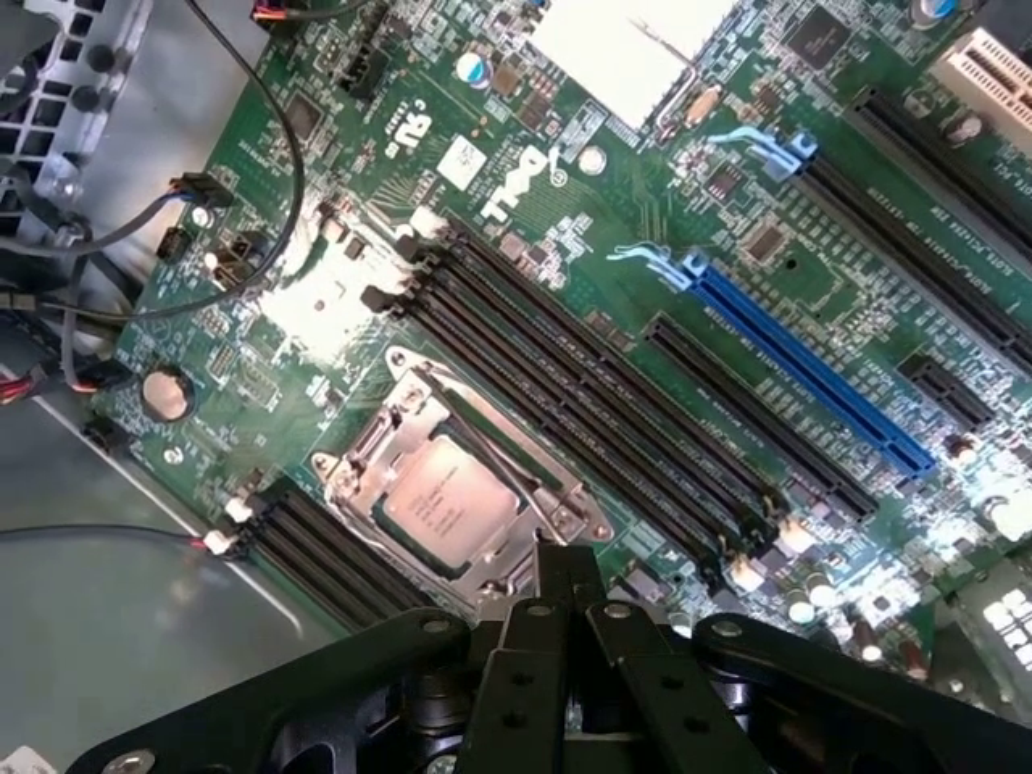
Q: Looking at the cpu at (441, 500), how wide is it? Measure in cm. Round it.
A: 4 cm
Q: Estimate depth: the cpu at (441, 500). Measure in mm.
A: That's 232 mm.
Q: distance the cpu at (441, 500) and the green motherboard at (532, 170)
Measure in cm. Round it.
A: Looks like 12 cm.
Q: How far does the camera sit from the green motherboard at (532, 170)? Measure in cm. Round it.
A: Depth: 20 cm.
